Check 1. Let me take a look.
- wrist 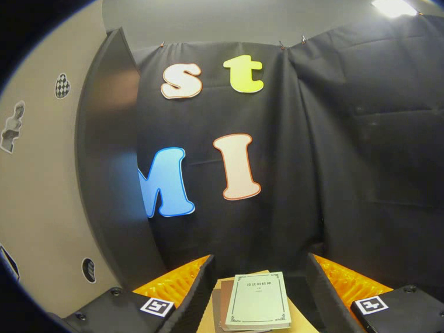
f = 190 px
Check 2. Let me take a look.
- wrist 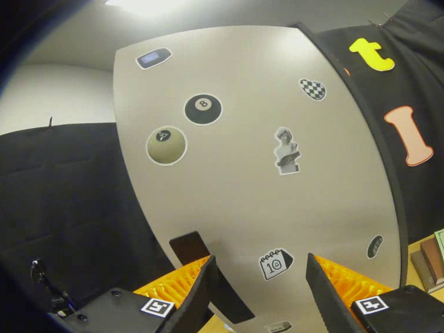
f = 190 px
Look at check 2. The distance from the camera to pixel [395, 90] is 49.5 centimeters.
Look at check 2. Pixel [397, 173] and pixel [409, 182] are 8.2 centimeters apart.
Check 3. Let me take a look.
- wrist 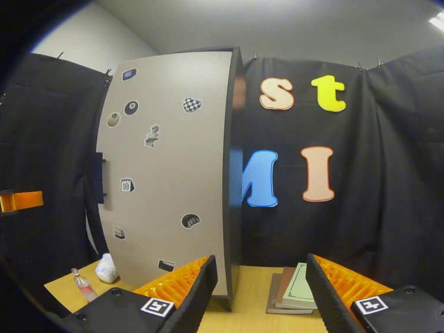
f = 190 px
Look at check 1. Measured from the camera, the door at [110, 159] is 34.8 centimeters away.
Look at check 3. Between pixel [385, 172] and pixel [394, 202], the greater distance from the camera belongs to pixel [385, 172].
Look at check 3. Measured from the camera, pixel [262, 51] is 96.7 centimeters away.
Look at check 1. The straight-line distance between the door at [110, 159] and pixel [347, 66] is 85.6 centimeters.
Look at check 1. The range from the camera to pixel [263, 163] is 77.5 centimeters.
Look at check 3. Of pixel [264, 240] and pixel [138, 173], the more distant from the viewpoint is pixel [264, 240].
